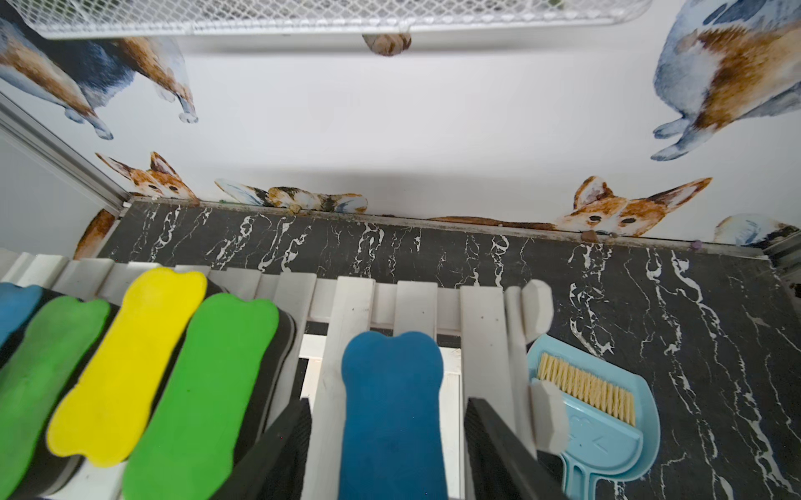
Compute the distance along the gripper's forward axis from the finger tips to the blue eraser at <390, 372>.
The approach depth from the fingertips to the blue eraser at <390, 372> is about 1 centimetre.
